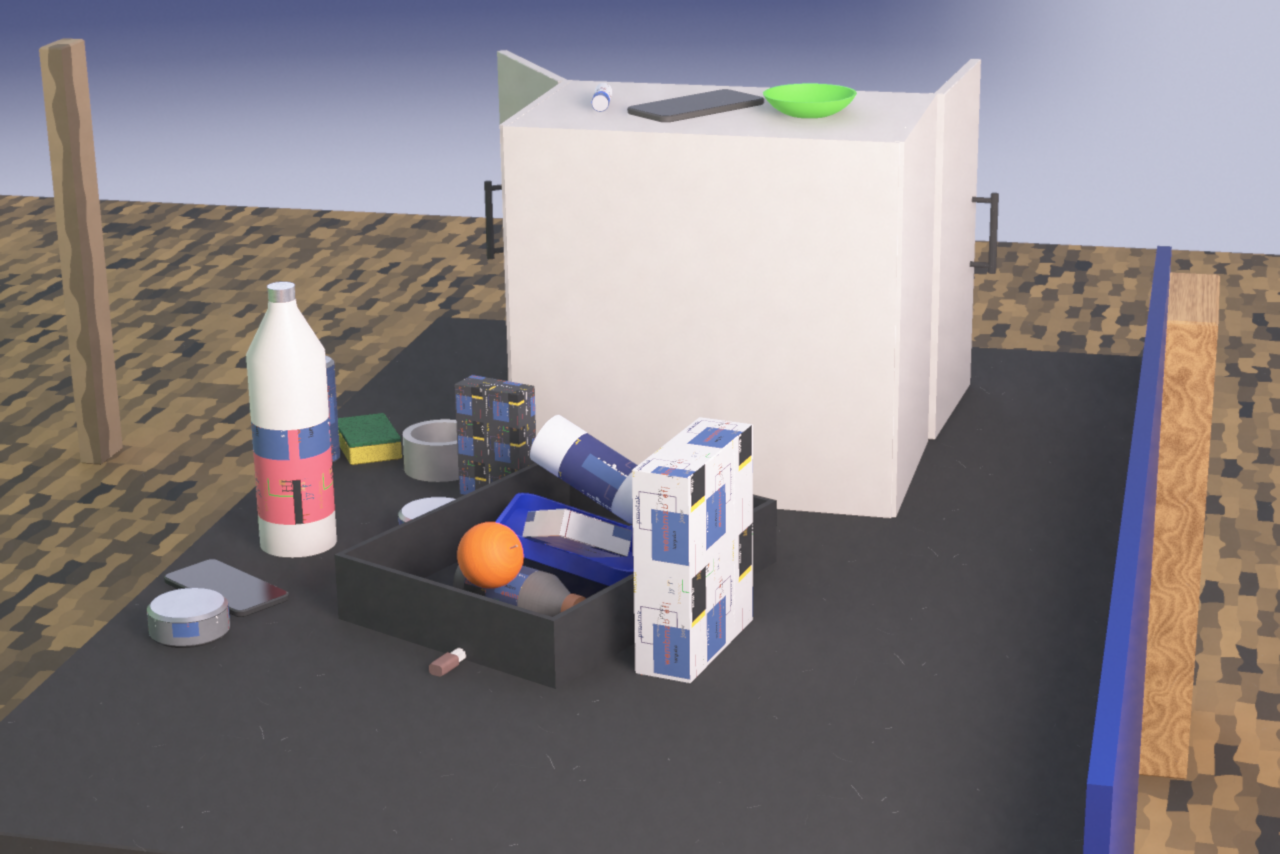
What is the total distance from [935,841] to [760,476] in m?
0.812

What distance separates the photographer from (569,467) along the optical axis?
2648 mm

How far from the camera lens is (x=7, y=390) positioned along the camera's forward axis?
5.919 metres

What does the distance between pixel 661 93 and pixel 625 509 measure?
0.587 m

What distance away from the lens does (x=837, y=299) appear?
2.729 metres

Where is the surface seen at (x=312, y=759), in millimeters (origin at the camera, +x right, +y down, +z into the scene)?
(-311, 316, 2247)

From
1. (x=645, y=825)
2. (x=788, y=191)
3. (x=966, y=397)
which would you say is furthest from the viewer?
(x=966, y=397)

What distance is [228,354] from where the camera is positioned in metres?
6.169

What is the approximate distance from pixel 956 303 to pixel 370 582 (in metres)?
0.976

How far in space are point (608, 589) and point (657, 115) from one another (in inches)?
24.97

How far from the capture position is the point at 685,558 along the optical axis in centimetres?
234.5

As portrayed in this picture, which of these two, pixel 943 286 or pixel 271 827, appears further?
pixel 943 286

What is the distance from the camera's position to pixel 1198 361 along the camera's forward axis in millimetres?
3675

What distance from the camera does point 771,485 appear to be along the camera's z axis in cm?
282.7

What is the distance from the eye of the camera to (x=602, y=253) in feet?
9.134

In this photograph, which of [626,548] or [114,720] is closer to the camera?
[114,720]

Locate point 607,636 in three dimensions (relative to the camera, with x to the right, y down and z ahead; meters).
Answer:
(-0.033, 0.216, 2.438)
